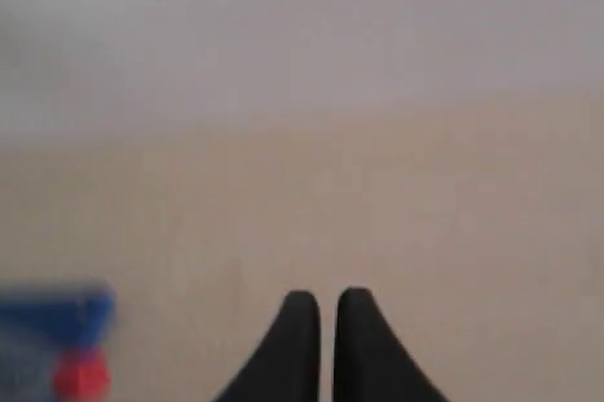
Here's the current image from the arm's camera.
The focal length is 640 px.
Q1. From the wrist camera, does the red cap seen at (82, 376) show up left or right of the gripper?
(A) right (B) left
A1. (B) left

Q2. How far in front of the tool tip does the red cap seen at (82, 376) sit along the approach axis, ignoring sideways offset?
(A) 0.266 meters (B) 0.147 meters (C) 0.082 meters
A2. (A) 0.266 meters

